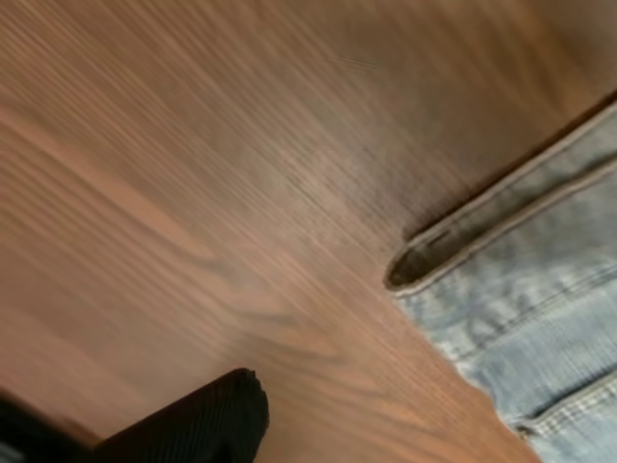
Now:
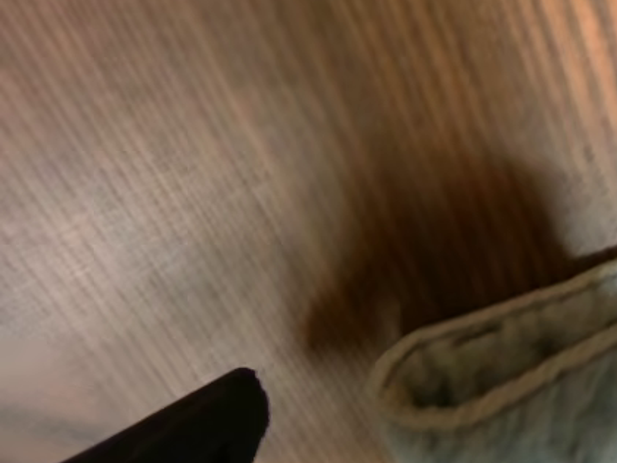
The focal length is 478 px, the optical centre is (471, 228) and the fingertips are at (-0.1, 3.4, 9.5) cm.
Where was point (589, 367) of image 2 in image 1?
[490, 246]
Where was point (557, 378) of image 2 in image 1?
[469, 257]
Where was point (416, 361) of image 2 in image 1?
[412, 258]
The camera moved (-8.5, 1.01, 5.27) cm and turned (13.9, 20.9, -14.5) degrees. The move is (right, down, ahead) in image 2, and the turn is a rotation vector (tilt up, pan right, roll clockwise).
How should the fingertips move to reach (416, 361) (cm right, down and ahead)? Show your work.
Match in image 1: (412, 258)
Lens distortion: small
Corrected for the turn = (412, 258) rotated by (-13.9, -20.9, 14.5) degrees = (188, 347)
Parallax in x = 188 - 416 = -228 px
Pixels from centre = 188 - 471 = -283 px
Depth = (focal length * move right - pixels from centre * move ahead) / parallax = (478 * (-8.5) - (-283) * 5.27) / (-228) = (-4063 - (-1491.41)) / (-228) = -2571.59 / (-228) = 11.3 cm
Right of the camera = (x - centre x) * depth / focal length = (416 - 471) * 11.3 / 478 = -1.3 cm
Down from the camera = (y - centre y) * depth / focal length = (361 - 228) * 11.3 / 478 = 3.1 cm
From the fingertips = (right, down, depth) - fingertips = (-1.3, 3.1, 11.3) - (-0.1, 3.4, 9.5) = (-1.2, -0.3, 1.8) cm
Is that point where the fingertips would close? no
